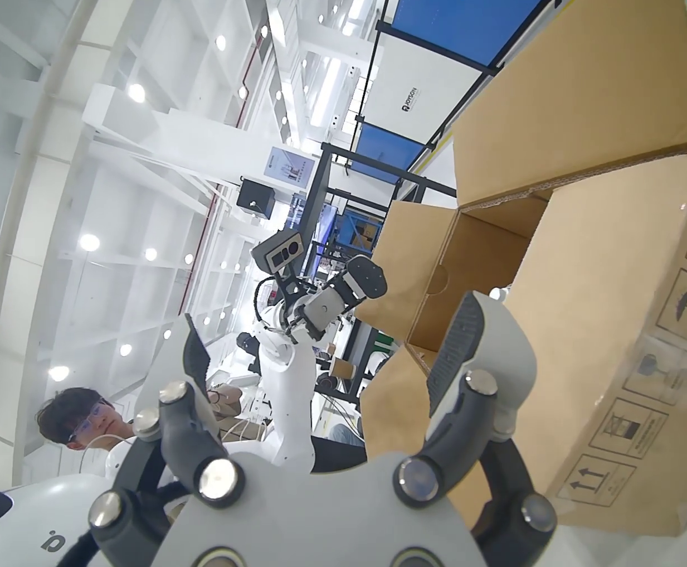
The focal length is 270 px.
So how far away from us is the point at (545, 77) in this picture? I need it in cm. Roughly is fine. 20 centimetres.
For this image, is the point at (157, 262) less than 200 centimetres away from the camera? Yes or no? No.
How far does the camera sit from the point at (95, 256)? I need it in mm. 3014 millimetres.
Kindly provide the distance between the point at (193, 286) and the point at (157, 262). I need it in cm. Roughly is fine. 78 centimetres.
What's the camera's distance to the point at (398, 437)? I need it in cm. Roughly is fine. 30 centimetres.
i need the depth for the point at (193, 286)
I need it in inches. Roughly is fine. 184 inches.
